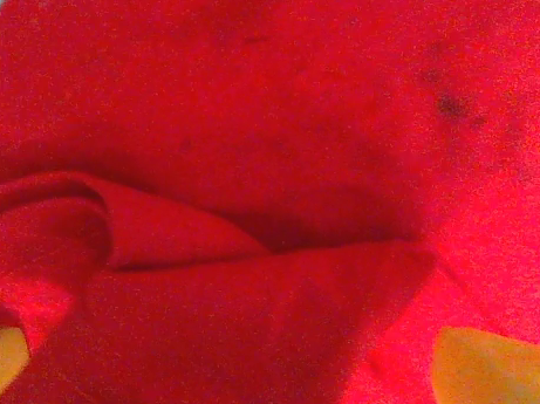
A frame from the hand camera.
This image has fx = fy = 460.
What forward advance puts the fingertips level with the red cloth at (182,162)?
5 millimeters
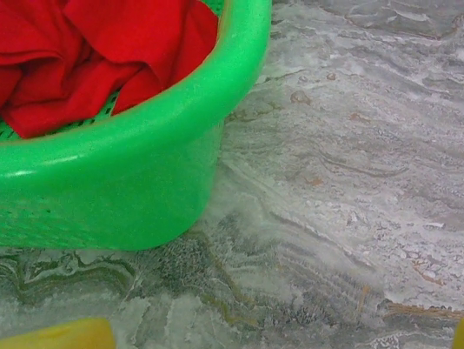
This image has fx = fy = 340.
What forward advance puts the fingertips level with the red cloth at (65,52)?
165 millimeters
